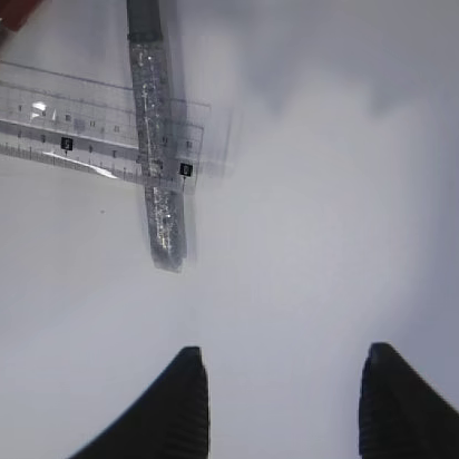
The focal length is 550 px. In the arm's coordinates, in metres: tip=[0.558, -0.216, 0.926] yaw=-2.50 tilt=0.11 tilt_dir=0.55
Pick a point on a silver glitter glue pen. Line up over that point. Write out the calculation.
Silver glitter glue pen: at (148, 69)
Going straight down, the gripper lands at: (308, 186)
Gap right in the picture ≈ -0.064 m
Gap up in the picture ≈ 0.048 m
Picture right, in the arm's axes = (cos(yaw), sin(yaw)) = (cos(-2.50), sin(-2.50)) = (-0.801, -0.598)
Picture up, in the arm's axes = (-sin(yaw), cos(yaw)) = (0.598, -0.801)
Move = gap right · picture right + gap up · picture up = -0.064 · (-0.801, -0.598) + 0.048 · (0.598, -0.801) = (0.080, 0.000) m
Goal = tip + move = (0.558, -0.216) + (0.080, 0.000) = (0.638, -0.216) m
Length of the move = √(0.080² + 0.000²) = 0.080 m
Lined up to begin with (within 0.02 m)? 0.080 ≥ 0.02, so no
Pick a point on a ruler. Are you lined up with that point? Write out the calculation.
Ruler: at (30, 114)
Going straight down, the gripper lands at: (308, 186)
Gap right in the picture ≈ -0.119 m
Gap up in the picture ≈ 0.028 m
Picture right, in the arm's axes = (cos(yaw), sin(yaw)) = (cos(-2.50), sin(-2.50)) = (-0.801, -0.598)
Picture up, in the arm's axes = (-sin(yaw), cos(yaw)) = (0.598, -0.801)
Move = gap right · picture right + gap up · picture up = -0.119 · (-0.801, -0.598) + 0.028 · (0.598, -0.801) = (0.112, 0.049) m
Goal = tip + move = (0.558, -0.216) + (0.112, 0.049) = (0.670, -0.167) m
Length of the move = √(0.112² + 0.049²) = 0.122 m
Lined up (within 0.02 m)? 0.122 ≥ 0.02, so no
